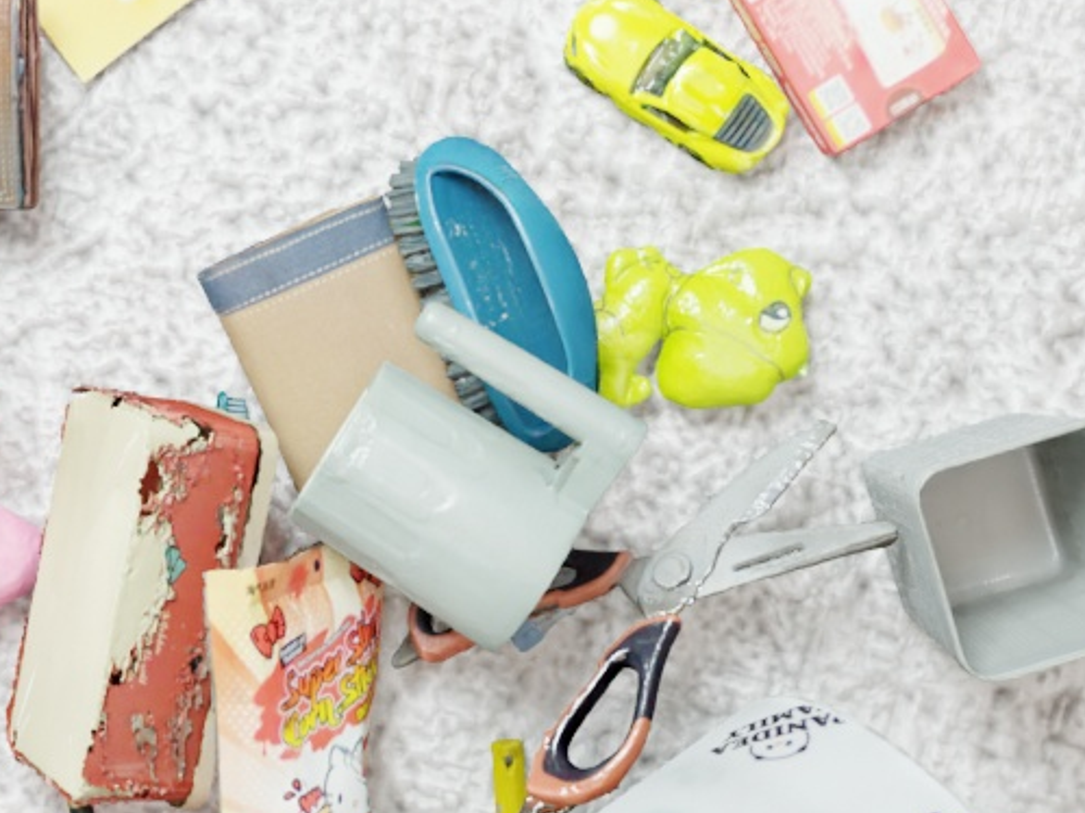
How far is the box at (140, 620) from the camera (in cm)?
84.4
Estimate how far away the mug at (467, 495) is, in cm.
82.1
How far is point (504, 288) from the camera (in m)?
0.826
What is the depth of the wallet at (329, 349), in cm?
88.0
